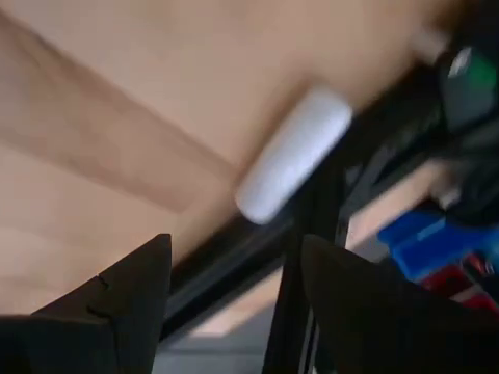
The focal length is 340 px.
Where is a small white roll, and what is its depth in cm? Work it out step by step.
Location: (313, 128)
Edges: (245, 215), (338, 95)
Apparent size = √((338 - 245)² + (215 - 95)²) = 152 px
Physical size ≈ 7.8 cm
Distance = focal length · physical size / apparent size = 340 · 7.8 / 152 = 17.4 cm
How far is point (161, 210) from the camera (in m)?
0.19
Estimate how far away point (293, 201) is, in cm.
20.2
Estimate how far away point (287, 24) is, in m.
0.13
